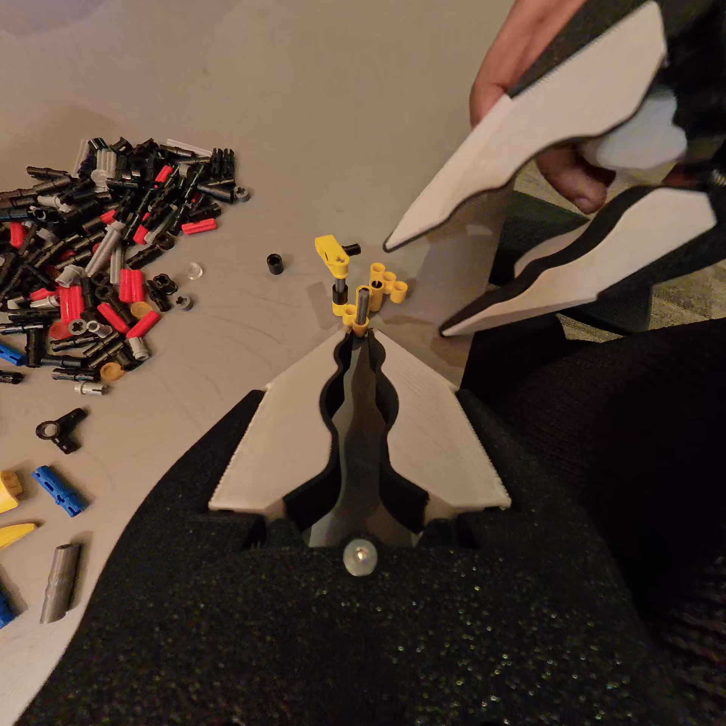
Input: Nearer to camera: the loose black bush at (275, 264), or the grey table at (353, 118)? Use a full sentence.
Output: Out of the loose black bush at (275, 264) and the grey table at (353, 118), closest to the camera is the loose black bush.
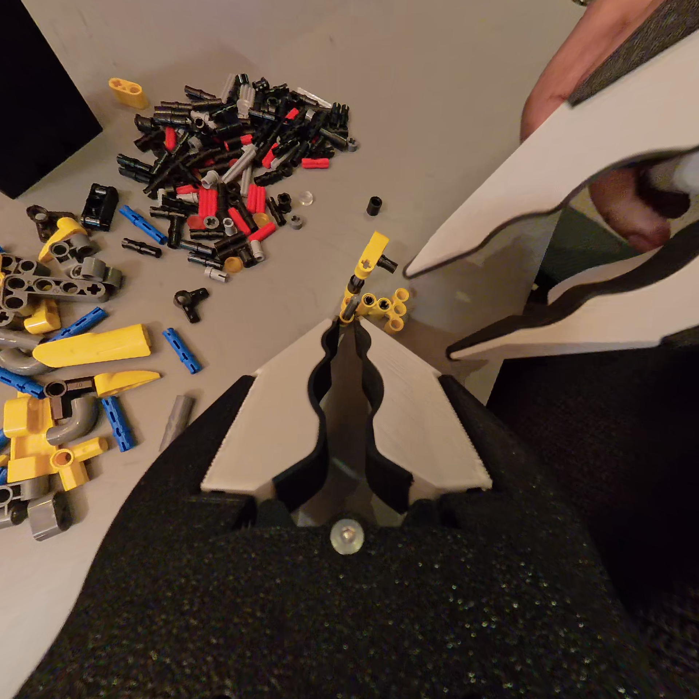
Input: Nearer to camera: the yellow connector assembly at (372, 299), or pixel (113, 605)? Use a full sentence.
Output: Out of the yellow connector assembly at (372, 299) and pixel (113, 605), closest to the camera is pixel (113, 605).
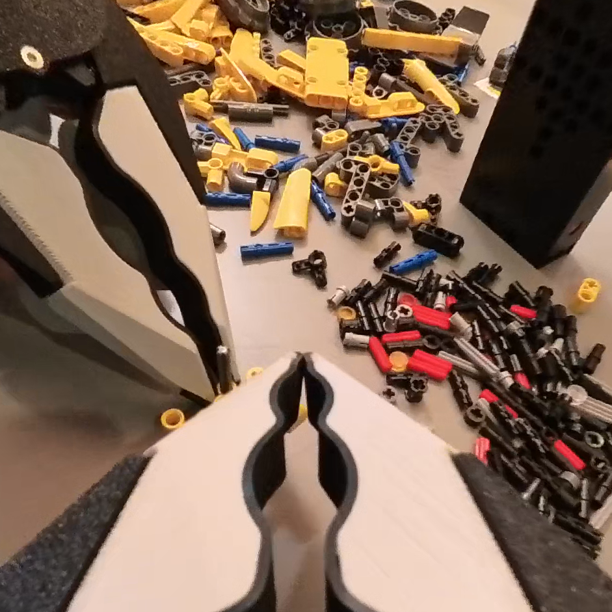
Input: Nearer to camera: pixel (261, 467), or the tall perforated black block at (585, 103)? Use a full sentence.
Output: Out of pixel (261, 467) and the tall perforated black block at (585, 103), closest to the camera is pixel (261, 467).
